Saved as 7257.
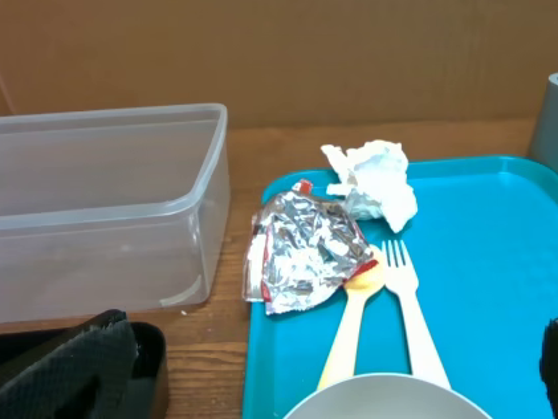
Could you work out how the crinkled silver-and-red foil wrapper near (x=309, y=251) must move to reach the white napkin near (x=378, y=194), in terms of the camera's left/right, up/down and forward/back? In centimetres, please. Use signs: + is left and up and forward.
(-5.5, +4.0, +5.7)

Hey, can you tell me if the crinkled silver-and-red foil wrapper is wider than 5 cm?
yep

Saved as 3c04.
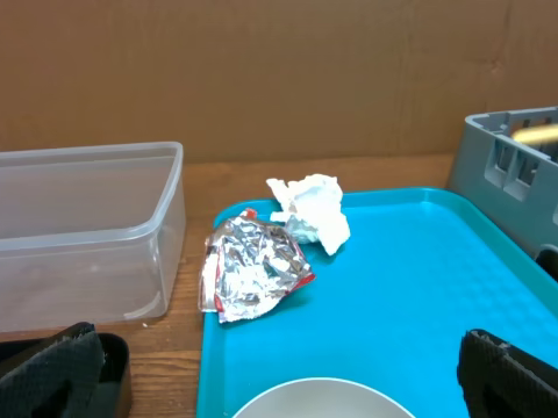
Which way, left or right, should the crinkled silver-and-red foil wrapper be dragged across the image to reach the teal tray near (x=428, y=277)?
right

